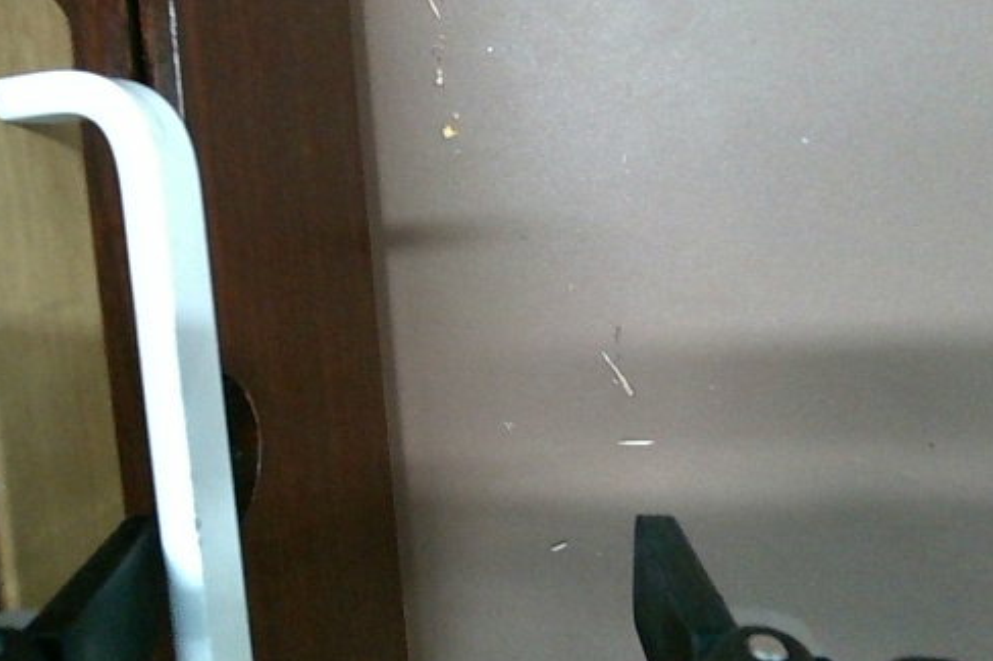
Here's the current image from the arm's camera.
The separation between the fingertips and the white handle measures 96 mm.
